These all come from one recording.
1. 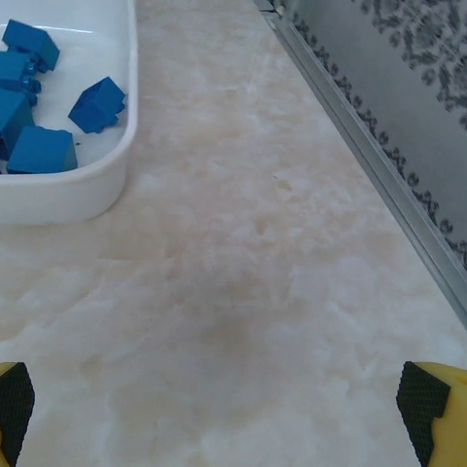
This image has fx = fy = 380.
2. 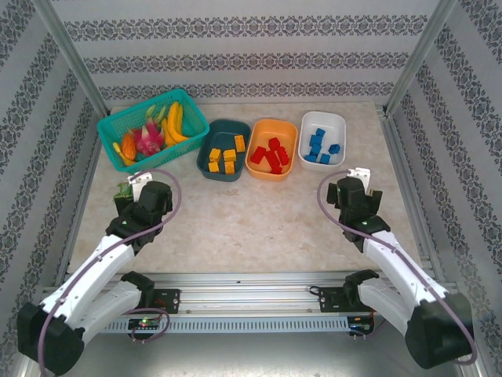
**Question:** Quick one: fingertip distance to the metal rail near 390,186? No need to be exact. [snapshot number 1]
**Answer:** 0.33 m

